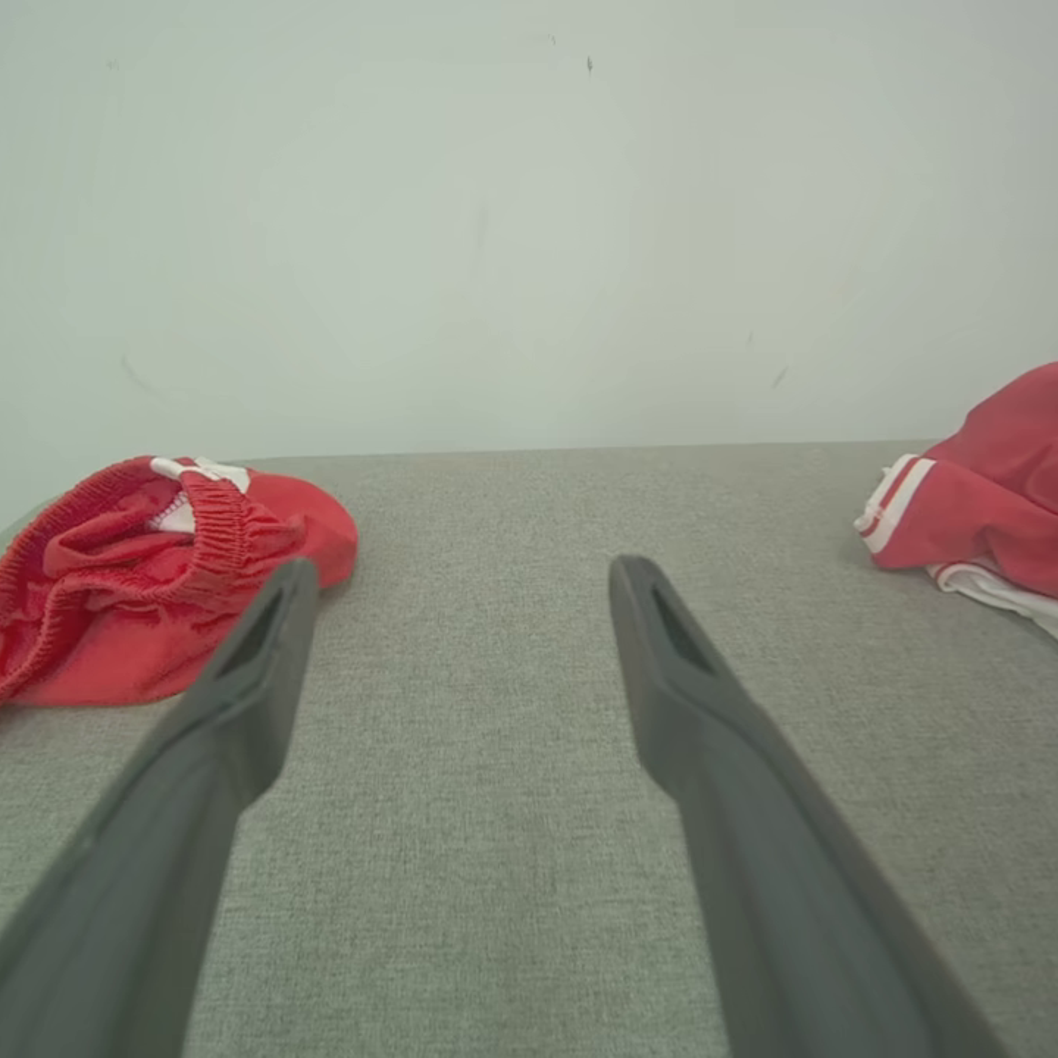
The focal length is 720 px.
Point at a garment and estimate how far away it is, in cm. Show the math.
Pixel: (84, 626)
Edge pixels: (32, 522), (136, 701)
Apparent size = √((136 − 32)² + (701 − 522)²) = 207 px
Real size ≈ 8.1 cm
Depth = focal length × real size ÷ apparent size = 720 × 8.1 ÷ 207 = 28.2 cm
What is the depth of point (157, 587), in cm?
25.9
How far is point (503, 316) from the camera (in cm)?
62.3
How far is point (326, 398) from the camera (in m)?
0.659
